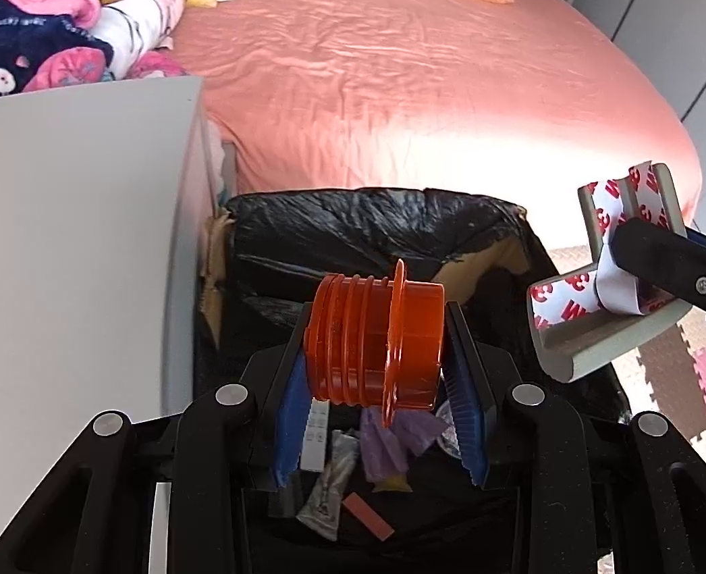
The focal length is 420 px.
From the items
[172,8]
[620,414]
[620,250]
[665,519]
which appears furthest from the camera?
[172,8]

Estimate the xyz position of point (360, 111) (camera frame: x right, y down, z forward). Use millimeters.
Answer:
(13, -354, 789)

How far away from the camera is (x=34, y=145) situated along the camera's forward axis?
0.261 metres

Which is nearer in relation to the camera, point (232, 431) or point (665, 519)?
point (665, 519)

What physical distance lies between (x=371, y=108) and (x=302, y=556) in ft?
2.567

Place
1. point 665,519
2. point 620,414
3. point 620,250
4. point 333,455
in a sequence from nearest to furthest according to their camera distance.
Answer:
point 665,519 → point 620,250 → point 620,414 → point 333,455

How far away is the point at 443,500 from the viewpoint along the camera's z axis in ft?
1.446

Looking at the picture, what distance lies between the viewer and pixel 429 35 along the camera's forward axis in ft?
3.308

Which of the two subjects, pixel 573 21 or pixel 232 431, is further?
pixel 573 21

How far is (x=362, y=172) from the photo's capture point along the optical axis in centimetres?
83.7

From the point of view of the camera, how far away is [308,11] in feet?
3.224

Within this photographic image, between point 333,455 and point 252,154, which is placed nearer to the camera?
point 333,455

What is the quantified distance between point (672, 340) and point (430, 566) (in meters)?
1.301

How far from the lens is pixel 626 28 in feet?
5.526

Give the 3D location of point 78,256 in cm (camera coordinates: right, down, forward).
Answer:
(-17.7, -1.3, 22.6)

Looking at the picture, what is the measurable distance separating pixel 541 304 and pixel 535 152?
0.874 metres

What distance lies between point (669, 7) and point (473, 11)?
134.8cm

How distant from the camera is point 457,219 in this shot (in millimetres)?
422

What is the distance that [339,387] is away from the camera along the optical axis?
0.322ft

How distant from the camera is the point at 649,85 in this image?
3.681 feet

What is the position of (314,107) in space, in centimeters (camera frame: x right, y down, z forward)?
(-8.0, -35.5, 77.3)

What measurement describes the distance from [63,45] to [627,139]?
126.9 cm

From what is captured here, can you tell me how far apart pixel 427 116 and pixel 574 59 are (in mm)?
751
